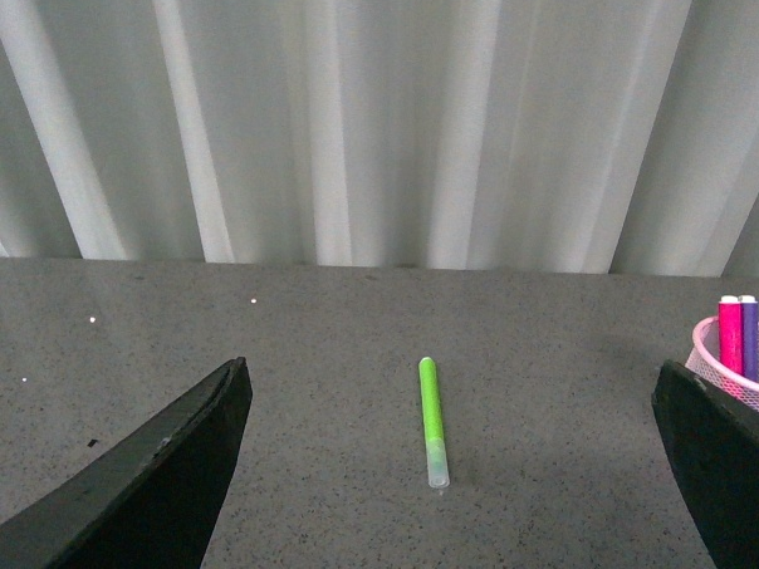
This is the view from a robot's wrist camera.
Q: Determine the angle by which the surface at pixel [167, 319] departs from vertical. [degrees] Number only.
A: 90
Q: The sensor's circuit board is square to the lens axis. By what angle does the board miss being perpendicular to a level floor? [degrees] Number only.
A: 32
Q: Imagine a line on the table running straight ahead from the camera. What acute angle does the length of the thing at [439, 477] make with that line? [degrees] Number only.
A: 1
